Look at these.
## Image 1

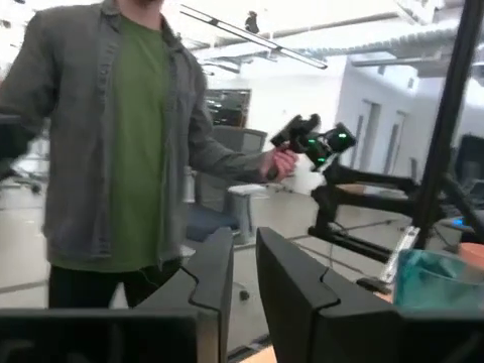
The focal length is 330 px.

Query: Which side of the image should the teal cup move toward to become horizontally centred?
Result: left
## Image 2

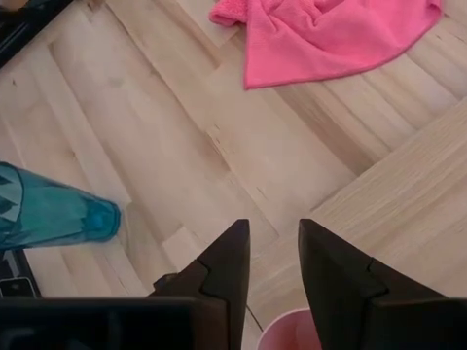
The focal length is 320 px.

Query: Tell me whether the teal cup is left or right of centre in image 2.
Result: left
